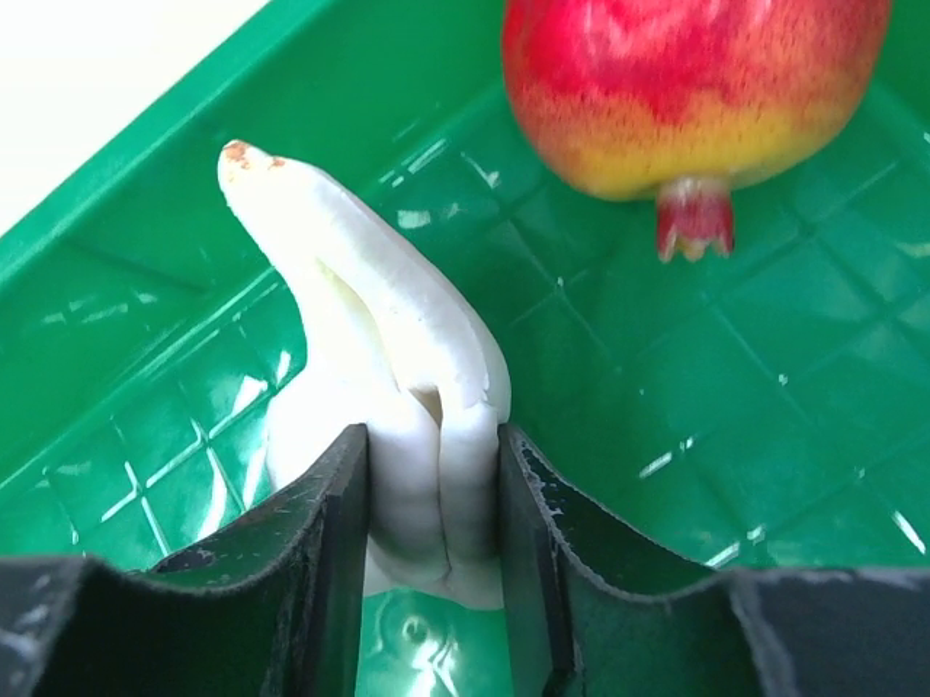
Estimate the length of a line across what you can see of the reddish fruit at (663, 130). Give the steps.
Physical size ≈ 6.0 cm
Opposite edges: (523, 130), (840, 130)
Size in the image = 840 − 523 = 317 px
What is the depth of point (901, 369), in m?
0.141
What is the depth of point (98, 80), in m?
0.223
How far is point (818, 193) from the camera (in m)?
0.150
